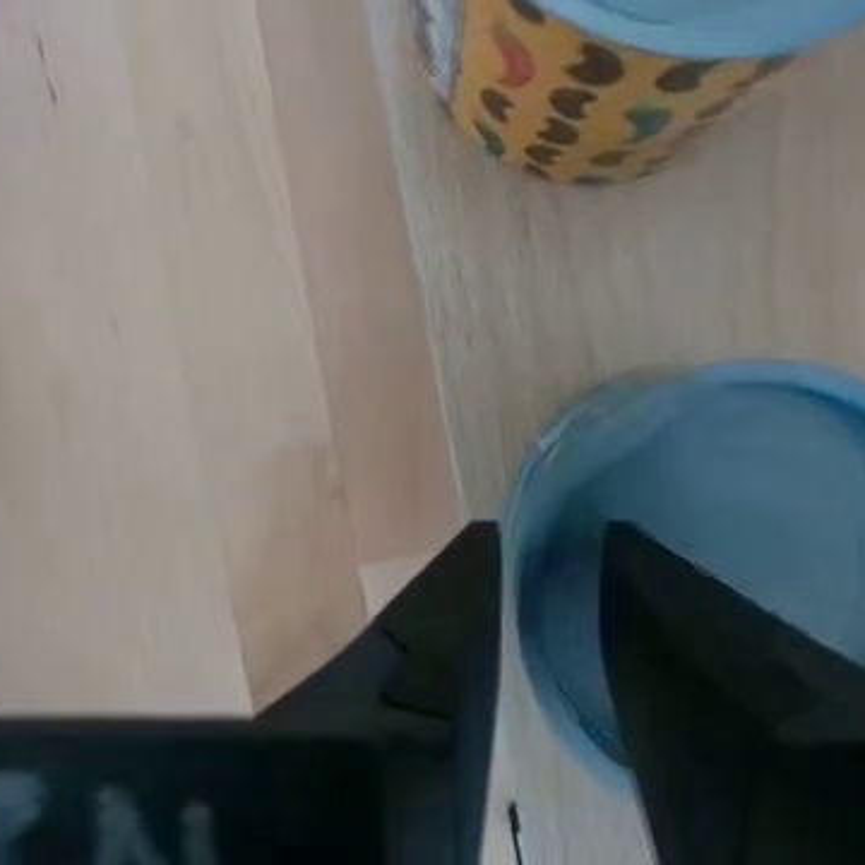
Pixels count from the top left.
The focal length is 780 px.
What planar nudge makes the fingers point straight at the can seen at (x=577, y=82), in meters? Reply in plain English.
You'd go 0.003 meters to the right and 0.062 meters up.
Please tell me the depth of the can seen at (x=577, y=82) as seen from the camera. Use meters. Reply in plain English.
0.090 meters from the camera.
